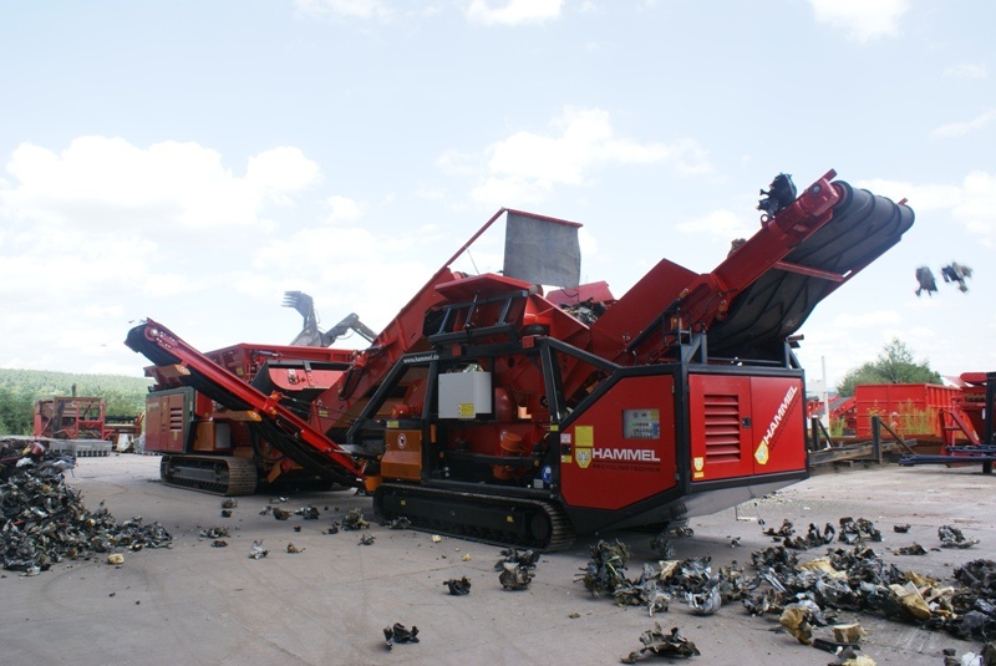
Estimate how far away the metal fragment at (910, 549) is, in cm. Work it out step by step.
Edges: (893, 550), (927, 550)
Actual size ≈ 41.1 cm
Size in the image = 927 − 893 = 34 px
Focal length ≈ 750 px
Depth = focal length × actual size / size in the image = 750 × 41.1 / 34 = 906.6 cm
